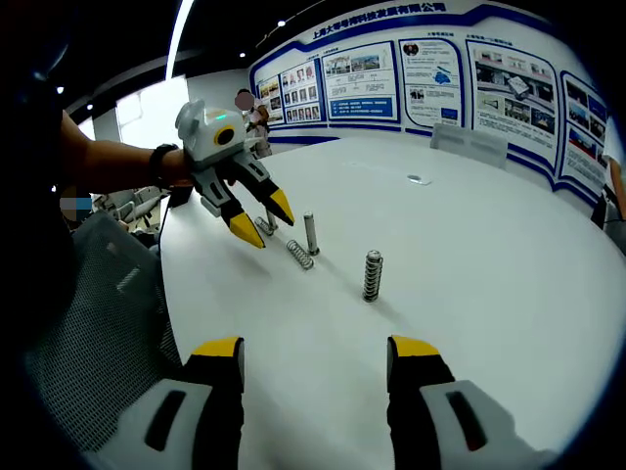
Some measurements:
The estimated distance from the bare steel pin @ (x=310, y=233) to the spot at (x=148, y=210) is 241.7 centimeters.
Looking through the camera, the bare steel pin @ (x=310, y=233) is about 25.9 centimeters away.
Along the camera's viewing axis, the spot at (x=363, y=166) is 59.7 centimeters out.
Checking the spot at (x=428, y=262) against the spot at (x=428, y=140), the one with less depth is the spot at (x=428, y=262).
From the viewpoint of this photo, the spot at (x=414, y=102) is 163.3 centimeters away.
